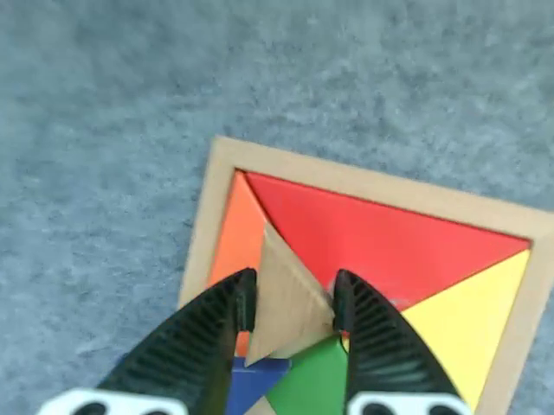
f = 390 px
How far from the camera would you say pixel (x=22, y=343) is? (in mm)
Its depth is about 172 millimetres.

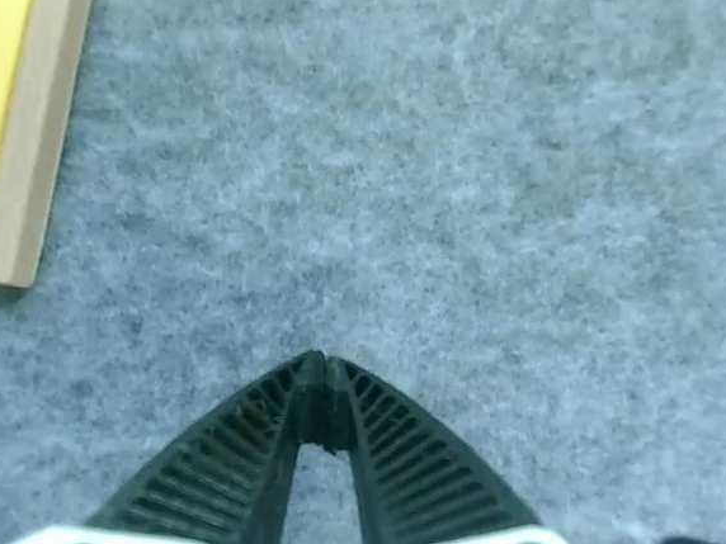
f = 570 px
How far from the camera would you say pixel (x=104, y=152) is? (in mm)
Its depth is about 146 millimetres.

